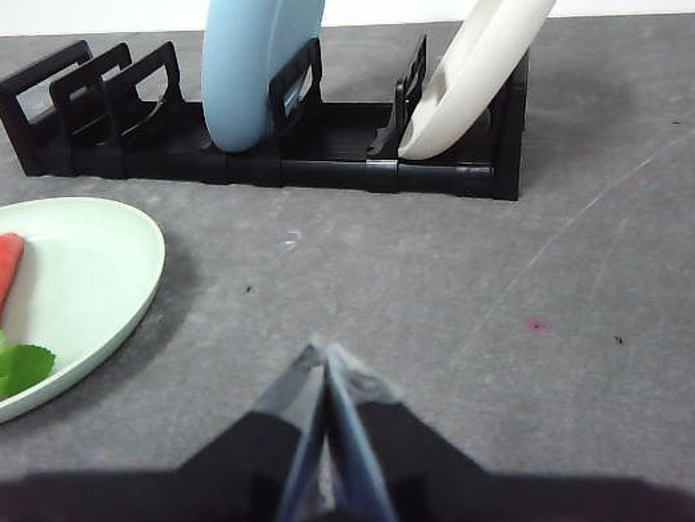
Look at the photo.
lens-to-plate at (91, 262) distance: 38 cm
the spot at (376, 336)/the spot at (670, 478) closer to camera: the spot at (670, 478)
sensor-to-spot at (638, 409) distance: 26 cm
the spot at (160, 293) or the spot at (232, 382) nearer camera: the spot at (232, 382)
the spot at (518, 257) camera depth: 34 cm
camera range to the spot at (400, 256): 36 cm
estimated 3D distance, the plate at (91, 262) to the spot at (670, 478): 33 cm
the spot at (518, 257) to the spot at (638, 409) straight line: 11 cm
